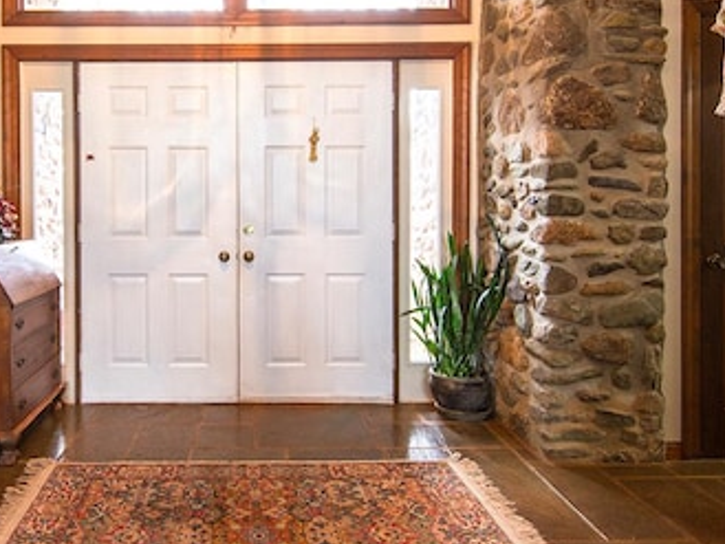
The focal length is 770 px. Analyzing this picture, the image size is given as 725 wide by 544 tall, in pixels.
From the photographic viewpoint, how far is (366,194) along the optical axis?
4.18m

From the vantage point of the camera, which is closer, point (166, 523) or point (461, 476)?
point (166, 523)

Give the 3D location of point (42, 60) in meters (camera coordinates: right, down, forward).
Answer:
(-1.70, -1.13, 3.83)

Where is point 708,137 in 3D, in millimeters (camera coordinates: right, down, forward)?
(1437, -578, 3520)

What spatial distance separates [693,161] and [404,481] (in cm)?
182

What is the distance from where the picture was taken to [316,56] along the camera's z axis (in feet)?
13.3

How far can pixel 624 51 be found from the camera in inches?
134

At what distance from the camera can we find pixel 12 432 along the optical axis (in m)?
3.06

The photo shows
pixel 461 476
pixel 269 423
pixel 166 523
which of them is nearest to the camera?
pixel 166 523

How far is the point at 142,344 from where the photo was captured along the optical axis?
405 cm

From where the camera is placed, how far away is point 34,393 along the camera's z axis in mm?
3381

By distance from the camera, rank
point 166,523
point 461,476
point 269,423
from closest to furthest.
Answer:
point 166,523 < point 461,476 < point 269,423

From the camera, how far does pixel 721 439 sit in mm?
3656

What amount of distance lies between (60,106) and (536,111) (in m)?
2.40

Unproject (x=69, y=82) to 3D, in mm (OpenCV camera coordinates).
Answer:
(-1564, -1013, 3869)

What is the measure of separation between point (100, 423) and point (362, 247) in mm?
1647

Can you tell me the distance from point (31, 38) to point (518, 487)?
3176mm

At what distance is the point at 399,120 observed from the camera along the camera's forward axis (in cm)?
418

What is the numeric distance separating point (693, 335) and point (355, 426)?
153 centimetres

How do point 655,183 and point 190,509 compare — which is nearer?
point 190,509

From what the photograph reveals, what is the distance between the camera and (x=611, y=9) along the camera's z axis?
133 inches

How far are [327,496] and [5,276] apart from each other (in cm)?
161

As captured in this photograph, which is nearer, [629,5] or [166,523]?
[166,523]
